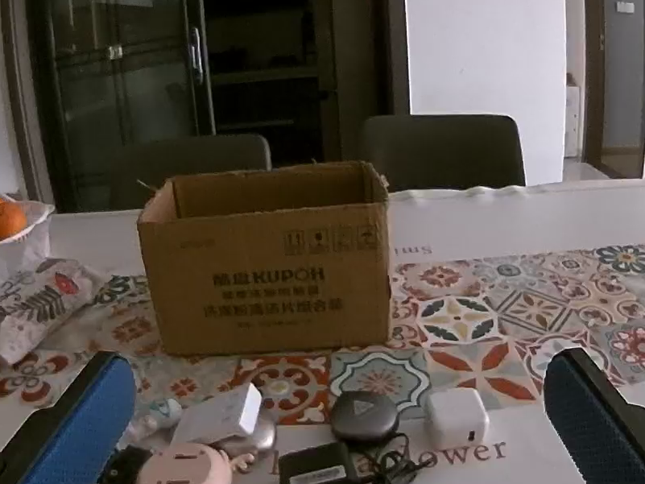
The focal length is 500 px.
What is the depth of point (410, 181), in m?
1.098
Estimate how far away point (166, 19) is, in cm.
169.9
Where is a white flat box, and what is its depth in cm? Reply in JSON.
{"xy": [222, 415], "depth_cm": 35.0}
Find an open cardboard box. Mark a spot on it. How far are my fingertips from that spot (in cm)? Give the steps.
Where the fingertips would meet: pixel (341, 348), depth ≈ 12.9 cm
Open cardboard box: pixel (266, 270), depth ≈ 44.8 cm
Forward = object depth - fingertip depth = 44.8 - 12.9 = 31.9 cm
Right of the fingertips ≈ -6.6 cm
Down from the fingertips ≈ 1.7 cm
Straight-line distance = √(forward² + right² + down²) = √(31.9² + (-6.6)² + 1.7²) = 32.6 cm
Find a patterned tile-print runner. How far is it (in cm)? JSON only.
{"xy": [613, 310], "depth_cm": 49.6}
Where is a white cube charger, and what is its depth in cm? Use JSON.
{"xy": [457, 419], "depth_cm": 34.3}
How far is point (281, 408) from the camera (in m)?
0.408
